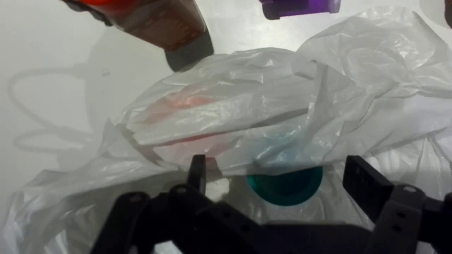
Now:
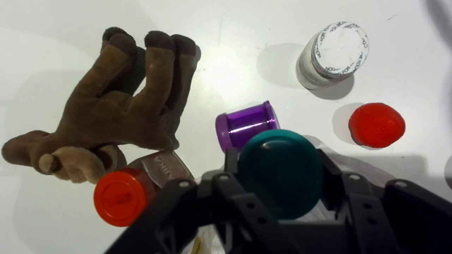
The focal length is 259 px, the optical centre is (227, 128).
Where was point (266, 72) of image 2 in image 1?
out of view
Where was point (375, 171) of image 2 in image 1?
out of view
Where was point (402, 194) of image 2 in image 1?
on the gripper
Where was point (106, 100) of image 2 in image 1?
out of view
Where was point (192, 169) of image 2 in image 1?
[211, 26]
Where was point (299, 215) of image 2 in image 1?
moved
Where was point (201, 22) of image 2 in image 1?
out of view
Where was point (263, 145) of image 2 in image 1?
moved
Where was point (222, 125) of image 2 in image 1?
out of view
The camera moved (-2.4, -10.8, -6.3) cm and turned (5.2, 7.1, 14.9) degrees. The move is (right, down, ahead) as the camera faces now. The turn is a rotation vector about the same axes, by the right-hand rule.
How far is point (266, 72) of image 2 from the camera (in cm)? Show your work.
Same point in image 1: out of view, so can't triangulate
Depth by eye ≈ 28.7 cm
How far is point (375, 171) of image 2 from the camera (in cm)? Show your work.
Same point in image 1: out of view, so can't triangulate
Depth by eye ≈ 27.6 cm
